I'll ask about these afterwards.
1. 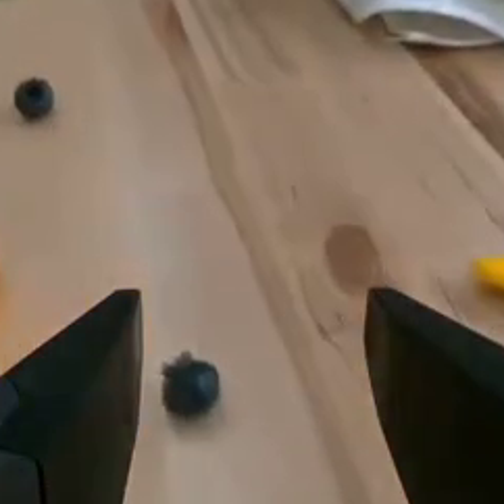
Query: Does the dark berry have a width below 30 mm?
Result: Yes.
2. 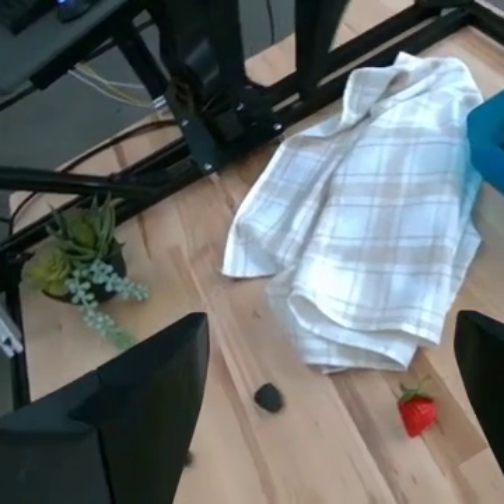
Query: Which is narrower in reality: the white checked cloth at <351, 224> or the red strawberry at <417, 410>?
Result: The red strawberry.
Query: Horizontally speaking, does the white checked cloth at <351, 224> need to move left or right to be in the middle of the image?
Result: Left.
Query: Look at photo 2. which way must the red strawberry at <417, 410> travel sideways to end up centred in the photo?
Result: Left.
